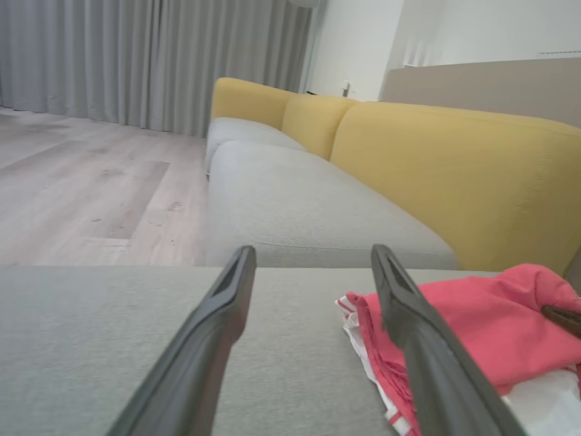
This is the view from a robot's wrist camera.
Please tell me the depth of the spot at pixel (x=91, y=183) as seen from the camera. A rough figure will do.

151 cm or so.

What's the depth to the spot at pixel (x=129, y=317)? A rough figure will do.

Close to 25 cm.

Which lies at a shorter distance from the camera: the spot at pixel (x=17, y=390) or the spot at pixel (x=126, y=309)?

The spot at pixel (x=17, y=390) is in front.

